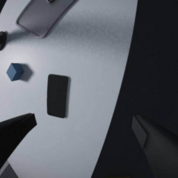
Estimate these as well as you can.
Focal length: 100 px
Prompt: how far from the phone at x=56, y=95 are the gripper tips right now
Round it.
Response: 0.23 meters.

Prompt: How far should you strafe to line up with the block at x=15, y=71? Round it.
Response: Left: 0.26 meters.

Prompt: Give me the range from the camera to the block at x=15, y=71. Round it.
Response: 0.23 meters.

